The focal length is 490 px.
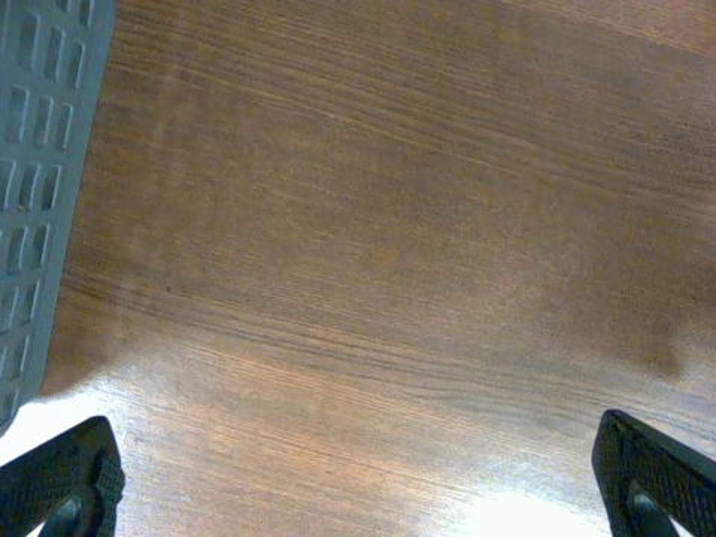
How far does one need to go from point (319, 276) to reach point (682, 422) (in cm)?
28.2

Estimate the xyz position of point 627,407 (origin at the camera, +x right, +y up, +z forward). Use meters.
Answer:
(0.194, -0.101, 0.345)

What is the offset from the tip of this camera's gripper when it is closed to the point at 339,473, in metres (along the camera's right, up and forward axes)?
(-0.014, -0.119, 0.265)

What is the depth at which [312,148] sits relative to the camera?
33.7 centimetres

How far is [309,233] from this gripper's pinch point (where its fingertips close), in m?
0.257

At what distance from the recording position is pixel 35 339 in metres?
0.331

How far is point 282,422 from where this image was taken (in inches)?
14.09

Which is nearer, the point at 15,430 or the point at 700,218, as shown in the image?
the point at 700,218

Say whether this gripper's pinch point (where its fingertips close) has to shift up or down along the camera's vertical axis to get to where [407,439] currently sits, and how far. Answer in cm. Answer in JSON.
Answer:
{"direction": "down", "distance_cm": 9.2}

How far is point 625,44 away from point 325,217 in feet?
0.763

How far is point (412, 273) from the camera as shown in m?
0.343

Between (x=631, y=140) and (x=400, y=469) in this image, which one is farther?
(x=400, y=469)

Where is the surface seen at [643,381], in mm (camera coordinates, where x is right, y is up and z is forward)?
(204, -81, 343)

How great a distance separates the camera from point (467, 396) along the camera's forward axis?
1.147ft

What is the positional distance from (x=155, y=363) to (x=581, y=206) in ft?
1.065

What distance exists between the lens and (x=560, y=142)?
329 millimetres

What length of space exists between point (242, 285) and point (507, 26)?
0.255 m

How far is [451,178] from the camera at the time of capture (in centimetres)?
33.5

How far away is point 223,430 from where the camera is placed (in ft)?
1.183

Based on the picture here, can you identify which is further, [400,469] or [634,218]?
[400,469]

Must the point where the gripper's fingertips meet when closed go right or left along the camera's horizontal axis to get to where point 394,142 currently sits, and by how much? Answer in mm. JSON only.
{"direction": "right", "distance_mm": 25}

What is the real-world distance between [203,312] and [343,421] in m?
0.130

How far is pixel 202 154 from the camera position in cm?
34.0

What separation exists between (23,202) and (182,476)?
224 mm

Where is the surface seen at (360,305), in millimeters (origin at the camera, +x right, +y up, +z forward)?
(1, -26, 346)
